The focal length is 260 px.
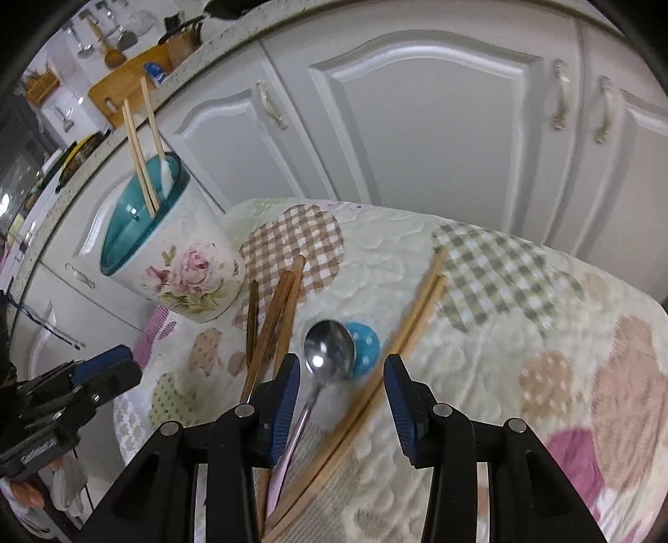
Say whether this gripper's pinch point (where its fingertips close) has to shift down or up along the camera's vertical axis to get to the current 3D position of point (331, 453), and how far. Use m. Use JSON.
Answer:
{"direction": "down", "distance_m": 0.060}

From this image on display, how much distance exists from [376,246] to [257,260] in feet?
0.407

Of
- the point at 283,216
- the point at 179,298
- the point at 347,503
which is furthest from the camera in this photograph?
the point at 283,216

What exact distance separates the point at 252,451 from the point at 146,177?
263 millimetres

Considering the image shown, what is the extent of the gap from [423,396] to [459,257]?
0.128 metres

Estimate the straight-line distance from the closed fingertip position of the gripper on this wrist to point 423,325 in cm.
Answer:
6.9

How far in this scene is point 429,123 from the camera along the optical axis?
29.5cm

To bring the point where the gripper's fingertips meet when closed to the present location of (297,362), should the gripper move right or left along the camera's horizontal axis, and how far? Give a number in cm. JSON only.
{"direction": "left", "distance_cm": 1.9}

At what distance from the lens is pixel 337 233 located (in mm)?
233

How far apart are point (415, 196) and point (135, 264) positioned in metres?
0.444

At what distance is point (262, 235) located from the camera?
27.5cm

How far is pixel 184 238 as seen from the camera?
0.553 ft

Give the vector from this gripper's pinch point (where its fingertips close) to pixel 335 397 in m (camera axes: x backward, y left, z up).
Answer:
(-0.031, 0.002, -0.030)

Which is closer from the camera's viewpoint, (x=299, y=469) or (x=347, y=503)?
(x=347, y=503)

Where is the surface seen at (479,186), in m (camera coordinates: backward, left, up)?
(-0.352, -0.236, 0.182)

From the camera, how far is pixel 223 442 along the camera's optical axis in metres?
0.062

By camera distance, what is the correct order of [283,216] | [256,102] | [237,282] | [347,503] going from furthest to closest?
[256,102] → [283,216] → [237,282] → [347,503]

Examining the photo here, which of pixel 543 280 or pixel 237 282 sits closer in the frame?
pixel 543 280

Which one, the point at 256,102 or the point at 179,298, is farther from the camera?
the point at 256,102

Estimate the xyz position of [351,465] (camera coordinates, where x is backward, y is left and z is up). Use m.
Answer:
(-0.134, -0.009, -0.104)

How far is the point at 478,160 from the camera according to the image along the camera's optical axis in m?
0.309

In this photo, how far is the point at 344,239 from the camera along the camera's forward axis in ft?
0.741

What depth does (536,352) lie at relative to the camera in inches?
4.98

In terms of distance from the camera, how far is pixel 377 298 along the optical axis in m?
0.187

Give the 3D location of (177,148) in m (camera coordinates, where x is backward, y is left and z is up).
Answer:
(-0.534, 0.448, 0.416)

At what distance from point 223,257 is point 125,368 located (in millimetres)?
131

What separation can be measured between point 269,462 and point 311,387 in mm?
104
